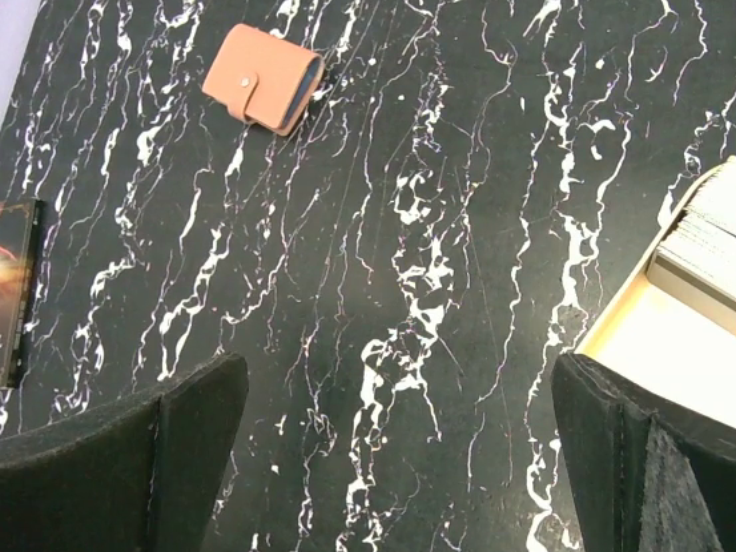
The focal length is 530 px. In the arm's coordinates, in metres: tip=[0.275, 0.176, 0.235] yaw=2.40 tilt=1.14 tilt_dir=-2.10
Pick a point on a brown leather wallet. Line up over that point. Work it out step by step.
Brown leather wallet: pixel (261, 75)
Where the gripper would land: (540, 393)
Gap right in the picture ≈ -0.224 m
Gap up in the picture ≈ 0.279 m
Picture right, in the arm's axes = (cos(yaw), sin(yaw)) = (cos(2.40), sin(2.40)) = (-0.737, 0.675)
Picture up, in the arm's axes = (-sin(yaw), cos(yaw)) = (-0.675, -0.737)
Move = gap right × picture right + gap up × picture up = -0.224 × (-0.737, 0.675) + 0.279 × (-0.675, -0.737) = (-0.023, -0.357) m
Target = tip + move = (0.275, 0.176) + (-0.023, -0.357) = (0.252, -0.181) m
Length of the move = √((-0.023)² + (-0.357)²) = 0.358 m
Lined up to begin with (within 0.02 m)? 0.358 ≥ 0.02, so no
